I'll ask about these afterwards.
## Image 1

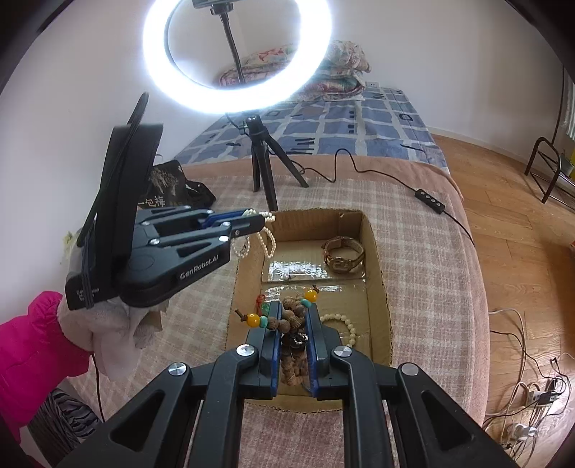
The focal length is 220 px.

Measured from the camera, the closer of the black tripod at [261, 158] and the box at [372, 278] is the box.
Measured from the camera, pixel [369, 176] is 45.3 centimetres away.
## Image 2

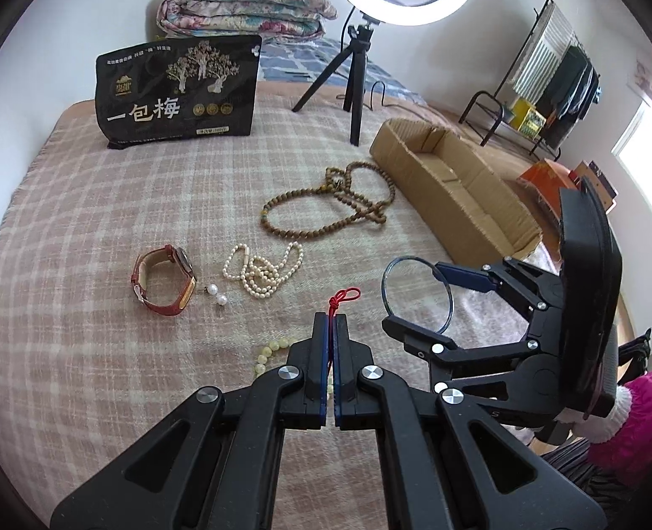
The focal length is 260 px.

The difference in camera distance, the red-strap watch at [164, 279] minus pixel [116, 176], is -3.6 centimetres.
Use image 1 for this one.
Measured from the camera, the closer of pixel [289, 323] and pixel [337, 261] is pixel [289, 323].
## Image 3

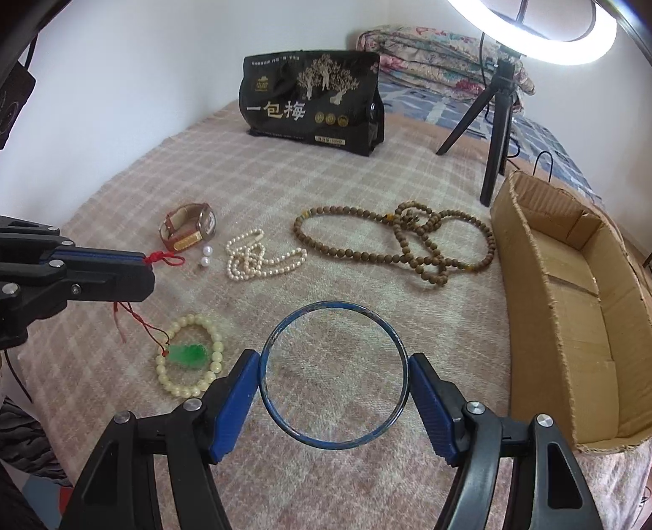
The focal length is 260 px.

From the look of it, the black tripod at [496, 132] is 24.4 centimetres from the camera.
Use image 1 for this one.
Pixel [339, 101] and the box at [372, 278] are 97.8 centimetres apart.
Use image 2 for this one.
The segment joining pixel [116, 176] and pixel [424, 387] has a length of 41.4 centimetres.
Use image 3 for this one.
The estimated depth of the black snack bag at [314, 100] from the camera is 32.2 centimetres.
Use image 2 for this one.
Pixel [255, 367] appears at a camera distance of 18.3 centimetres.
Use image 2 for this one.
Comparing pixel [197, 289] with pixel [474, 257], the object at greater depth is pixel [474, 257].
